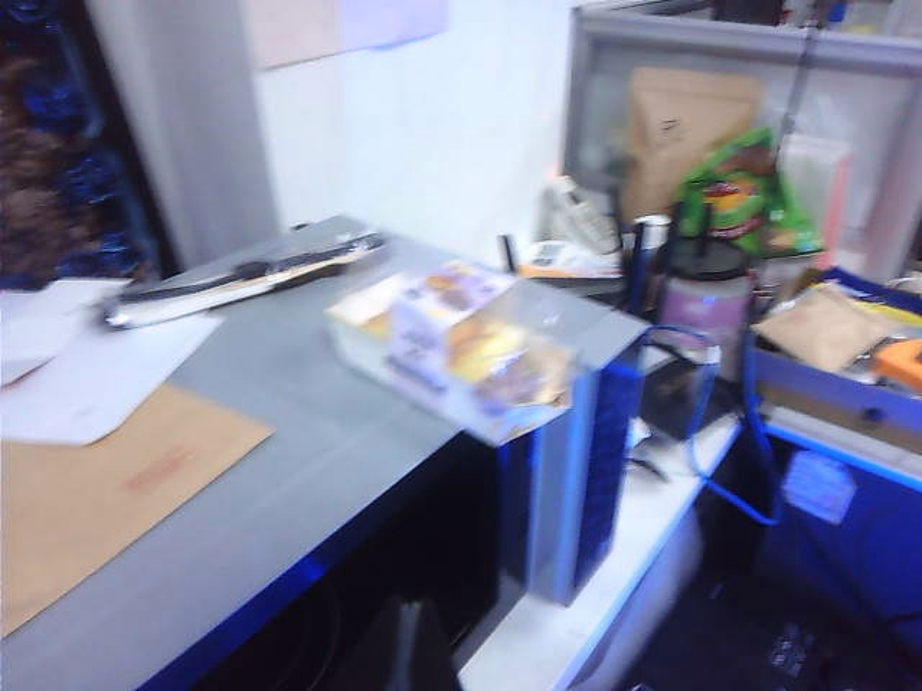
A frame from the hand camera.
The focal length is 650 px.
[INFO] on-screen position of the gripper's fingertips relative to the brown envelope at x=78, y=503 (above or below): below
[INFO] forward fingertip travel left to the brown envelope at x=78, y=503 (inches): 6.5
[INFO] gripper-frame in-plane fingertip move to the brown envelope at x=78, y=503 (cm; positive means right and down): -17.6, 13.2
